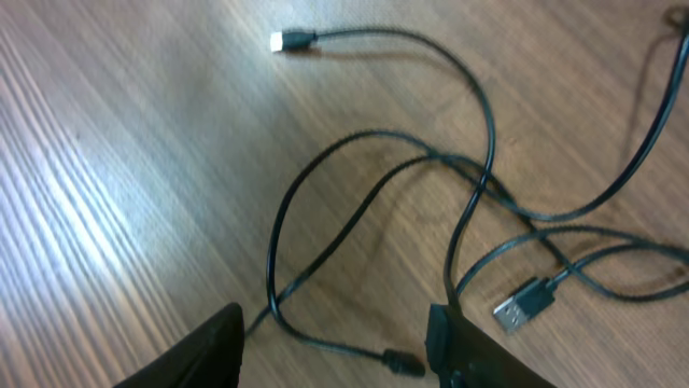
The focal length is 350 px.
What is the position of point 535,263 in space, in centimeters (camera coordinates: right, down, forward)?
(10.2, 3.7, 18.2)

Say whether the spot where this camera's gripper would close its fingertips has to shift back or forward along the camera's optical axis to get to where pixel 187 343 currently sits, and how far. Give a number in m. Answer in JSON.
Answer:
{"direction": "back", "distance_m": 0.026}

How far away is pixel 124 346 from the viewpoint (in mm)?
197

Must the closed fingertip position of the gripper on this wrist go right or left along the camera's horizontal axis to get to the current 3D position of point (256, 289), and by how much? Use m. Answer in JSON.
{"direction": "left", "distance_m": 0.047}

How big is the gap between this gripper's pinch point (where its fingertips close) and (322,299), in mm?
98

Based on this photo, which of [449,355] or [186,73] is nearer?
[449,355]

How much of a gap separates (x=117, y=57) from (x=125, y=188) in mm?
84

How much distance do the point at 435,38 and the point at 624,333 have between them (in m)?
0.185

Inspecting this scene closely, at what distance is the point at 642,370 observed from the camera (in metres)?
0.172

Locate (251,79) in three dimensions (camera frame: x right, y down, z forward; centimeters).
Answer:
(-5.4, -6.8, 20.8)

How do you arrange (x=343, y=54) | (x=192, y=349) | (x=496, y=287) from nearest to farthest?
1. (x=192, y=349)
2. (x=496, y=287)
3. (x=343, y=54)

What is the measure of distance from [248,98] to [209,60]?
0.036 meters

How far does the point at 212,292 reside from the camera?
0.195 m

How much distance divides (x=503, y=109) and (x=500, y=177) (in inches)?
1.50

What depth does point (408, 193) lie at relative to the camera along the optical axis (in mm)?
192

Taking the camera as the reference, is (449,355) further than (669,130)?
No

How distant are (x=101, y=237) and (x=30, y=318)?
0.205 feet

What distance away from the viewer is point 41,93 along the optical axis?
0.721 feet

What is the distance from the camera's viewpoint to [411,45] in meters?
0.202

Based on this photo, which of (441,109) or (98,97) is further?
(98,97)

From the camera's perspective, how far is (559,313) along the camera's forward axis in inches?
7.02

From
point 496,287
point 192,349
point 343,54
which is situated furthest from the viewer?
point 343,54

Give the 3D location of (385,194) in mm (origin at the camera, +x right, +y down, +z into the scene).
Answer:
(25, 1, 193)

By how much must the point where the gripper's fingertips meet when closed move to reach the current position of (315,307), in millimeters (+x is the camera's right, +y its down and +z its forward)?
(-14, 27, 95)

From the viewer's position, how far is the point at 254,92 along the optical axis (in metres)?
0.207

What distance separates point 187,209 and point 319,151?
3.29 inches

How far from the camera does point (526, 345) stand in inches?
7.00
